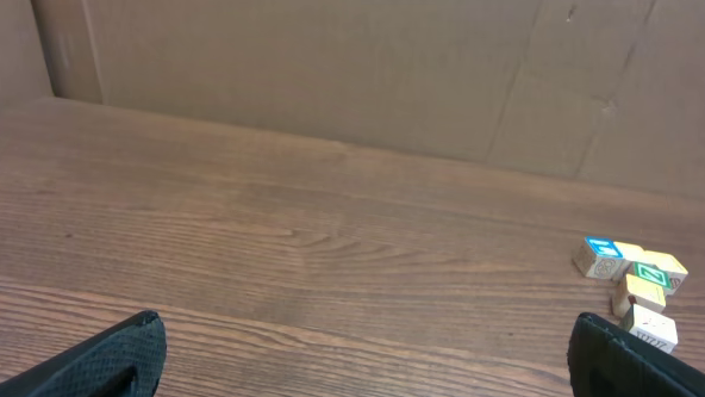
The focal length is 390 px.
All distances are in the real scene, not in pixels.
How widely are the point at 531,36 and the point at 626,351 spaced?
549 millimetres

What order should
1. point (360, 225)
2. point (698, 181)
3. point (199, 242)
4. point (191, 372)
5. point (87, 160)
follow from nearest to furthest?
point (191, 372) → point (199, 242) → point (360, 225) → point (87, 160) → point (698, 181)

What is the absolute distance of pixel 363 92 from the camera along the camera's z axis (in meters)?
0.59

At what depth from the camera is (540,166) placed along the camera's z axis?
61.1 cm

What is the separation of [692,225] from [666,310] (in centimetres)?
24.1

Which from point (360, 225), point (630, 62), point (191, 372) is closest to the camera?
point (191, 372)

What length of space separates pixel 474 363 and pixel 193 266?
246 millimetres

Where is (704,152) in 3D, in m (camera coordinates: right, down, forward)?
(0.537, -0.071, 0.571)

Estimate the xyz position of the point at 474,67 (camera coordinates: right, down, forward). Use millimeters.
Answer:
(175, -188, 549)

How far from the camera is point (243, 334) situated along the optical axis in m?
0.29

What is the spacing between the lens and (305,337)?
11.46 inches

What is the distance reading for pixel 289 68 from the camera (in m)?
0.59

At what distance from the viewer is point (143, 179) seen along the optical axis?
1.491ft

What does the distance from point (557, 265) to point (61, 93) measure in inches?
31.42

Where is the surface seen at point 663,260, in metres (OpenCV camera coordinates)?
(0.317, 0.063, 0.382)

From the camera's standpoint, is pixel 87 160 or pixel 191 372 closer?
pixel 191 372

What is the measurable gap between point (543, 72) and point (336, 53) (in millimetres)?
299

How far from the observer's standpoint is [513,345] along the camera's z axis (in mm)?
307

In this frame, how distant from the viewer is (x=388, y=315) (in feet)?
1.05

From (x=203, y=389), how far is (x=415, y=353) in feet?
0.49

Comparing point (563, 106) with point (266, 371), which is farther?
point (563, 106)

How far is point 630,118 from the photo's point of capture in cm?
55.8

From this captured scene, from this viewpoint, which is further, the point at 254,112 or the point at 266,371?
the point at 254,112
